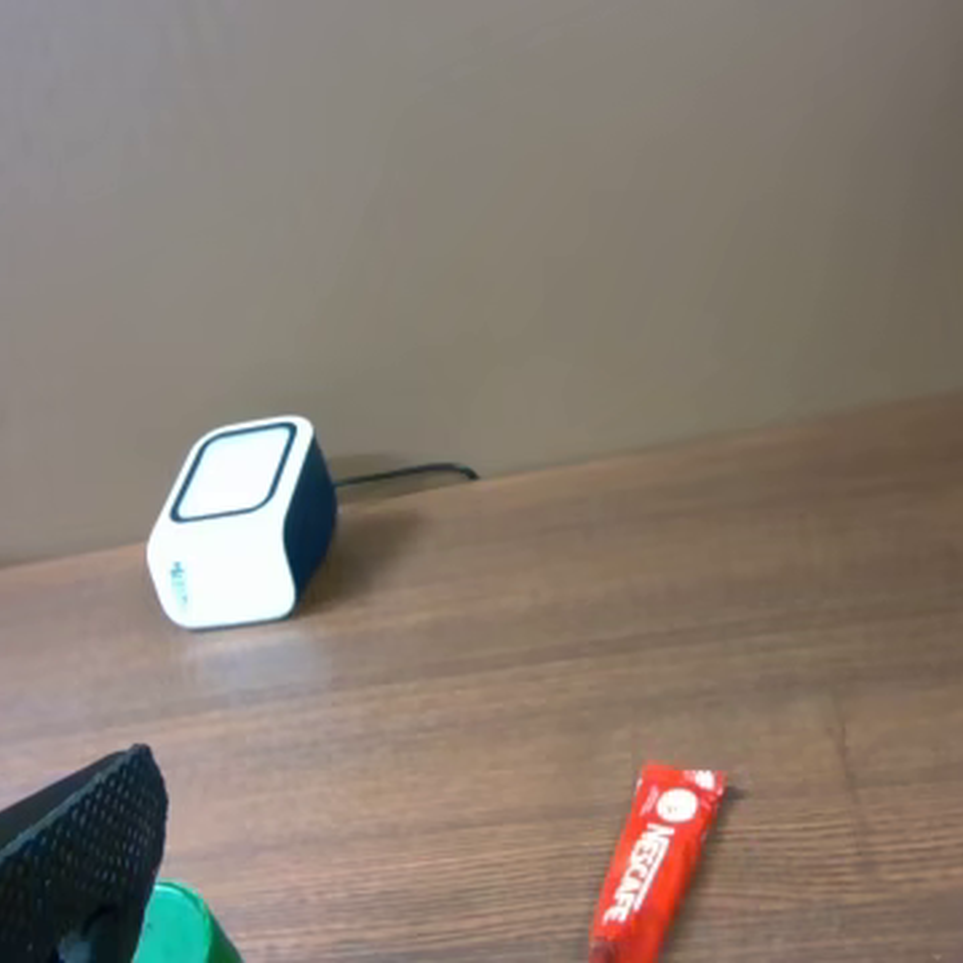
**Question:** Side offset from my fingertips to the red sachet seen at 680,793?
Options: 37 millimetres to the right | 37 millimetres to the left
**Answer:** 37 millimetres to the right

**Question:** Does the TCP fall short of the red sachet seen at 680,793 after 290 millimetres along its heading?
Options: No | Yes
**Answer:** No

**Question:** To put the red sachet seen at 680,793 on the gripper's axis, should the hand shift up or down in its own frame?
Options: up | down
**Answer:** down

